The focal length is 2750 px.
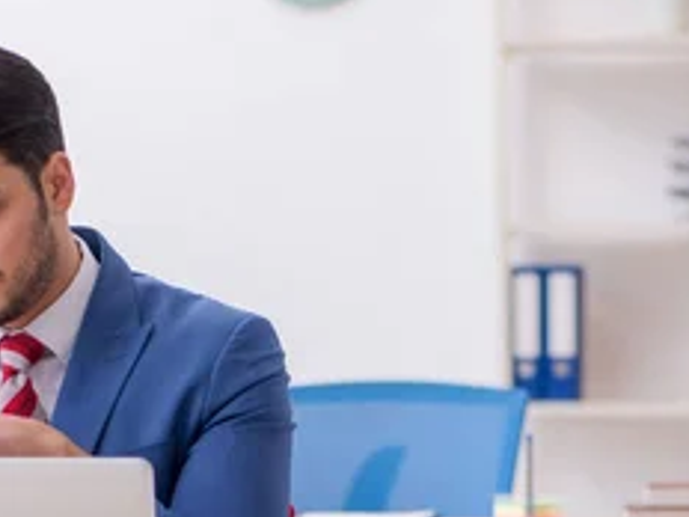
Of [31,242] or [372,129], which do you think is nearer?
[31,242]

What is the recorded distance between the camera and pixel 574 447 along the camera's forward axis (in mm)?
7127

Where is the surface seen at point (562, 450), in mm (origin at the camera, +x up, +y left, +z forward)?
(-496, -565, 7130)

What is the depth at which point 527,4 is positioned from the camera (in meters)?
7.16

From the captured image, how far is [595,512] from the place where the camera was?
715 cm

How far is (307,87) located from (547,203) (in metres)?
0.69

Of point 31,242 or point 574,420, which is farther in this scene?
point 574,420

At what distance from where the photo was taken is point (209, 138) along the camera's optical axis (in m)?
7.14

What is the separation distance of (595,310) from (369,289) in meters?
0.59

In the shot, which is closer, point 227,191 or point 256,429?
point 256,429

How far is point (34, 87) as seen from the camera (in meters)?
3.22

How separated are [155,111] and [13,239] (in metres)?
3.97

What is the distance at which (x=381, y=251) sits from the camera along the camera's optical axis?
713 centimetres

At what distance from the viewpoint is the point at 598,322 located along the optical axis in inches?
282

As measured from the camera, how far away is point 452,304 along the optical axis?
7.12 m

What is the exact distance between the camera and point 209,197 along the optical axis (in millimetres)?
7143

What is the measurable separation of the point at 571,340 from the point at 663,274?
42cm

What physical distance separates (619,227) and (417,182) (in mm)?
563

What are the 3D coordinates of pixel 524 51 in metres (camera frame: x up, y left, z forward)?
(0.52, -0.45, 6.99)

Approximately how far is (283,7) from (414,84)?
1.29 ft

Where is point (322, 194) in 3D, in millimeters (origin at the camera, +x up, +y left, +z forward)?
(165, 58, 7132)
